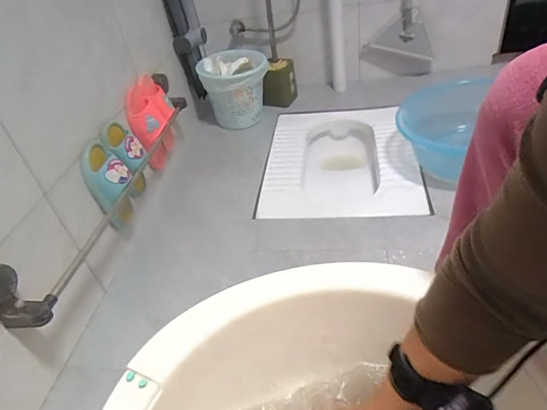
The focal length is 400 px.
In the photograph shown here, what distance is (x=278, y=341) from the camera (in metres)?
0.572

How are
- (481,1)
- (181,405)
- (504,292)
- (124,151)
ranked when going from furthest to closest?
(481,1), (124,151), (181,405), (504,292)

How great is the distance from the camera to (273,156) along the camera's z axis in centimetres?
125.2

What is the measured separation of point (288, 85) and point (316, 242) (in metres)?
0.771

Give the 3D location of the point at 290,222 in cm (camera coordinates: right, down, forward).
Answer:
(4.2, 4.3, 100.4)

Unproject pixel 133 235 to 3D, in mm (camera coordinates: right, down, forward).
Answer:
(-344, 73, 995)

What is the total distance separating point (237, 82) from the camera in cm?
126.7

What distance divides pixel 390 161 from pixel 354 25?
0.606 m

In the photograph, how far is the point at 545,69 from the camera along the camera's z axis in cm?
35.9

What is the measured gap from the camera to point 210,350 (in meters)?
0.530

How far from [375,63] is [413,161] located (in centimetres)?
53.7

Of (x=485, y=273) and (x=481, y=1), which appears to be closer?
(x=485, y=273)

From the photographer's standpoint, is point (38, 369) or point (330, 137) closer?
point (38, 369)

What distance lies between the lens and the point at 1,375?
0.615 m

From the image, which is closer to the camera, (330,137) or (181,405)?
(181,405)

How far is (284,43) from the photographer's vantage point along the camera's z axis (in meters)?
1.497

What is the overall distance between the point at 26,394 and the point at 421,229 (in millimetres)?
821

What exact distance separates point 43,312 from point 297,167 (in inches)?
30.51

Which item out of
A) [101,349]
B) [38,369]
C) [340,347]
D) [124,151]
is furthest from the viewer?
[124,151]

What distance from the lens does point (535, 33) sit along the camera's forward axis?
1542mm

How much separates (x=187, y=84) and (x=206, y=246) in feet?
2.029

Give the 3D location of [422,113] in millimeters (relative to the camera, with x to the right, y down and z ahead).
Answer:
(427, -263, 1149)

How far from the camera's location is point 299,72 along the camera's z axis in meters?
1.499
